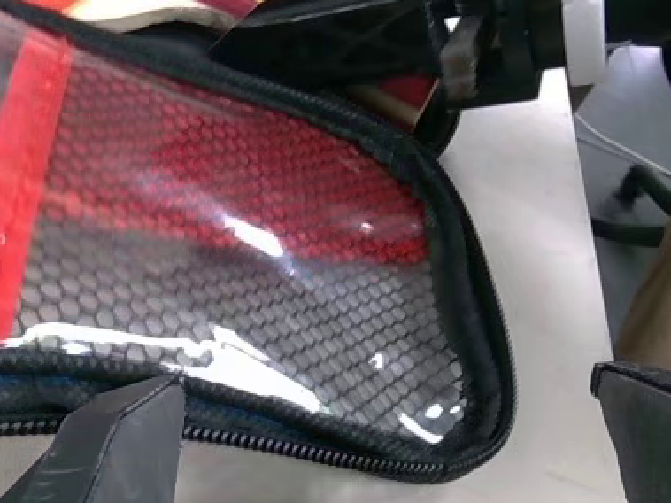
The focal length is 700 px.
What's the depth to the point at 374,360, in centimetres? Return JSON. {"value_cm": 15.2}
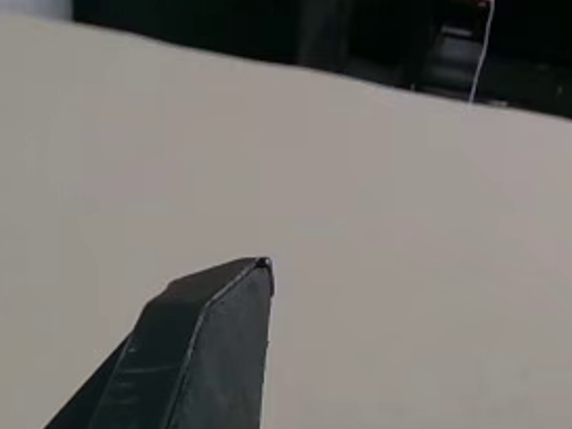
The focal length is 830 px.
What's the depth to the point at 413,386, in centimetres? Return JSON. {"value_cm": 30.7}
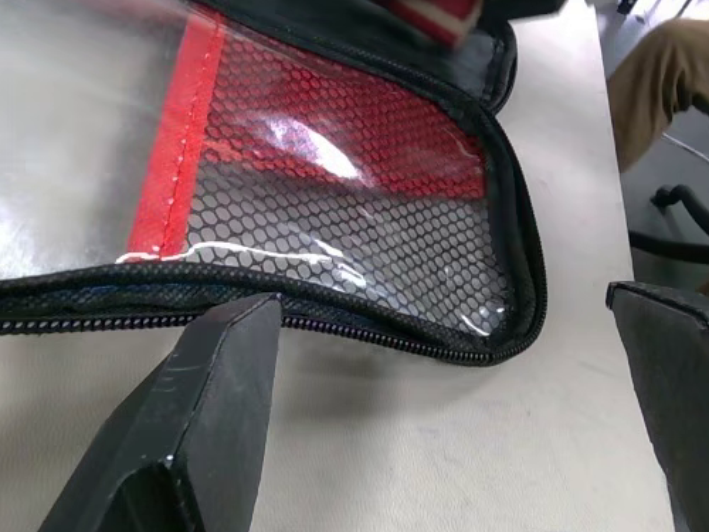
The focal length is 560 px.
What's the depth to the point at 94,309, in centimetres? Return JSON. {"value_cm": 10.9}
